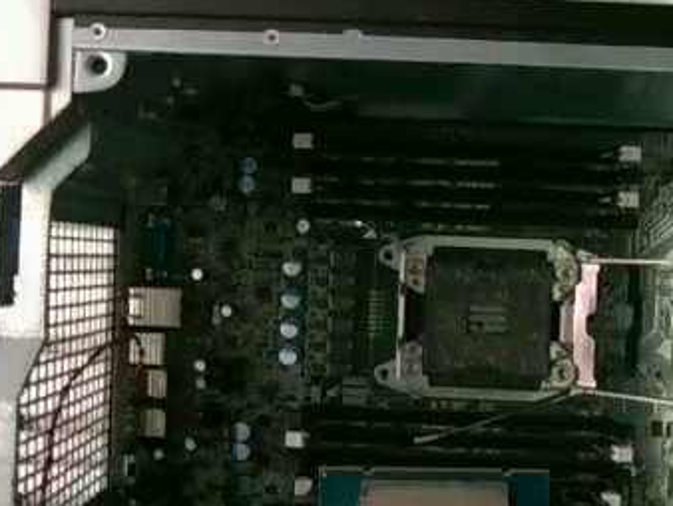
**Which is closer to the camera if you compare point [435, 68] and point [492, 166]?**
point [435, 68]

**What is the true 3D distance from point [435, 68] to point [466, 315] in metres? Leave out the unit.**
0.159

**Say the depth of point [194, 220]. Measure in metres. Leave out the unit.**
0.376

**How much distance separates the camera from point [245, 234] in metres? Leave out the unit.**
0.374

